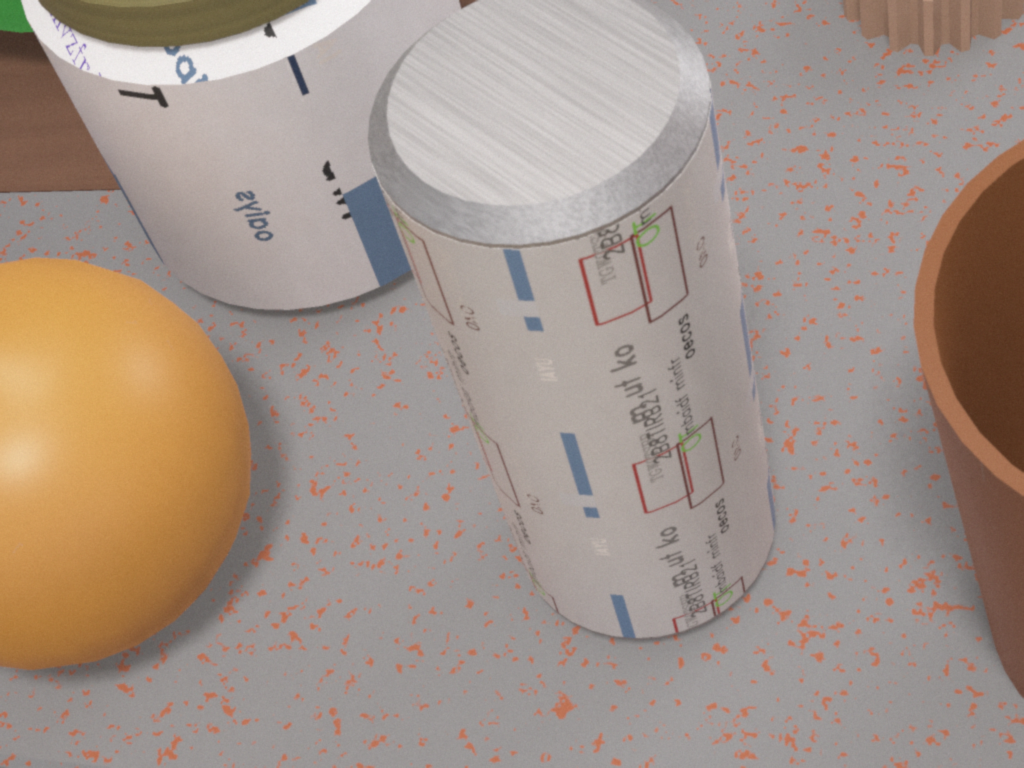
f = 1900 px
[request] What is the direct line distance between point (468, 126) and point (728, 546) (inches)? No need to be exact.
[reply] approximately 4 in
[request] So how far away from us is point (728, 546) in this picture (inches)? No need to be exact.
[reply] approximately 14 in
[request] Does the can located at (587, 299) sit beyond the 27 in mark from the camera?
[reply] nope
[request] What is the true 3D distance from the can located at (587, 299) to point (1009, 342) (inches)? No need to be exact.
[reply] approximately 3 in
[request] How far does the camera sit from point (178, 442) (inches)? No need to be exact.
[reply] approximately 14 in
[request] What's the camera depth reading for point (548, 511) (inches)? No need to be exact.
[reply] approximately 13 in
